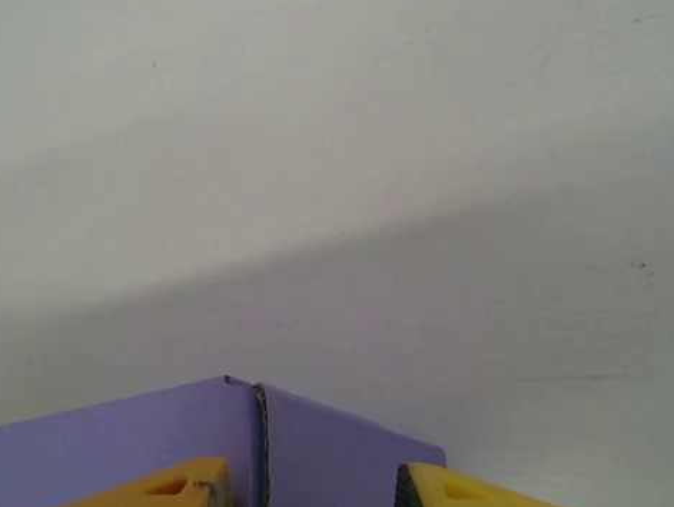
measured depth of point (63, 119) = 30.6 cm
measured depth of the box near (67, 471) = 11.9 cm
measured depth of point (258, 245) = 22.6 cm
